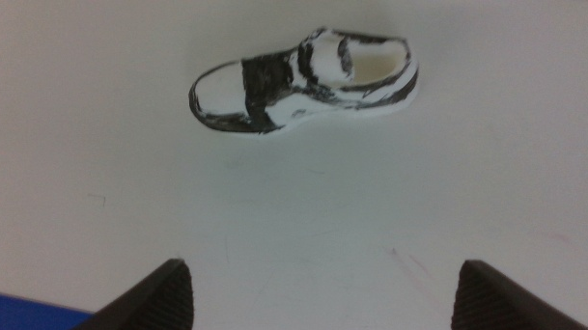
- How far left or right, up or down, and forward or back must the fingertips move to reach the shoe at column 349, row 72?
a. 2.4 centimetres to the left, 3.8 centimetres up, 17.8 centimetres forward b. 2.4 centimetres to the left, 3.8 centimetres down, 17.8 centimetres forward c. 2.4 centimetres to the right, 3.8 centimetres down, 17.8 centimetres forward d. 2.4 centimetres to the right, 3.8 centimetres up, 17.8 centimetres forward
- d
